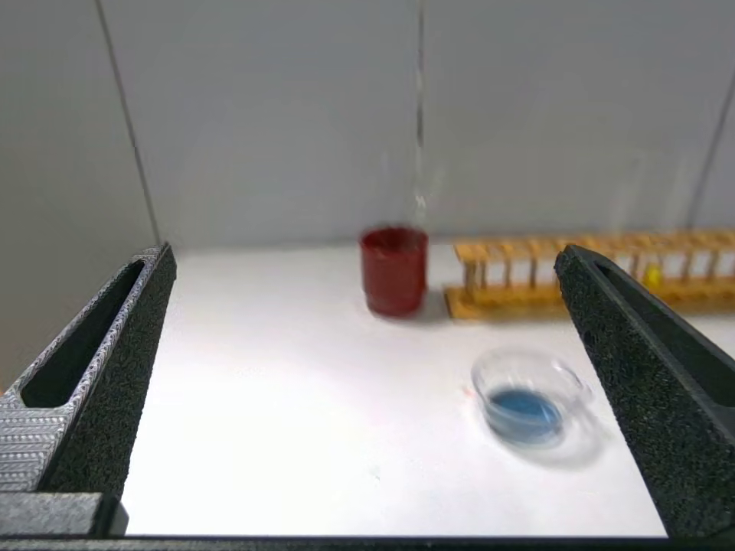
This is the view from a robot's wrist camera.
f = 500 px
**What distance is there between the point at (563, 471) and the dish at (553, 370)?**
4.4 in

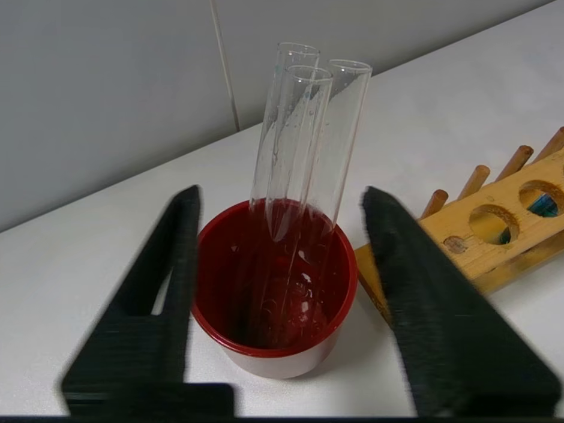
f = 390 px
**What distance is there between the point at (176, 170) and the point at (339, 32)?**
7.3 in

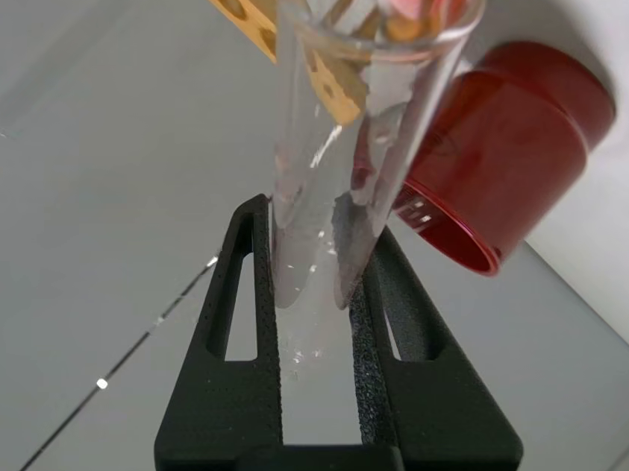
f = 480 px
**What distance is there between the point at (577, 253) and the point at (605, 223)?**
2.9 in

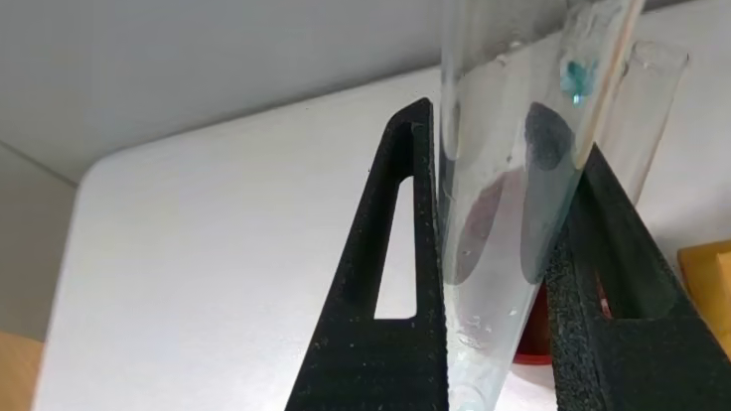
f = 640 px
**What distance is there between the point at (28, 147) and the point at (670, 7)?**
17.9 in

